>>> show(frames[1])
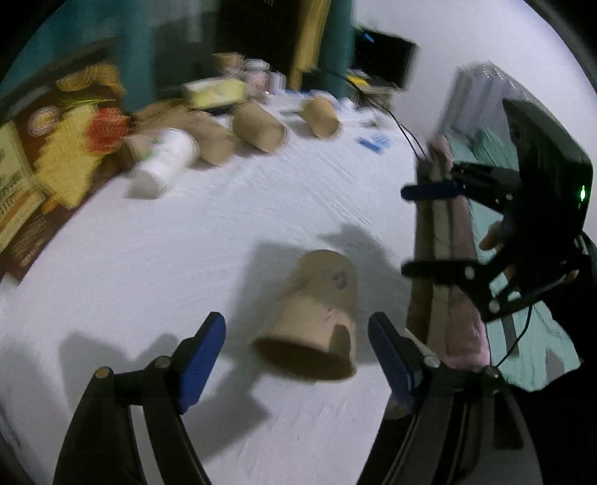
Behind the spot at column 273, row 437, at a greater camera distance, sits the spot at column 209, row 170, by 18.1cm.
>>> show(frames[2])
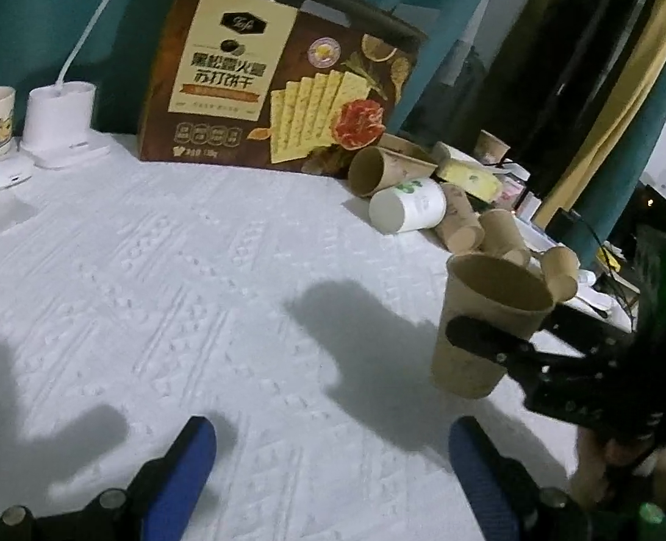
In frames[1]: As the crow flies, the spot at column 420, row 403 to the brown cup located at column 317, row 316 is 8.0cm.
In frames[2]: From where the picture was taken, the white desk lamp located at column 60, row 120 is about 31.4cm away.
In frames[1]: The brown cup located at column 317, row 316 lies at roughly 13.1cm from the camera.
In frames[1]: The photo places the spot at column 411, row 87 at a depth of 142.5cm.
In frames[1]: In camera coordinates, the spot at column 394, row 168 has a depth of 37.1cm.
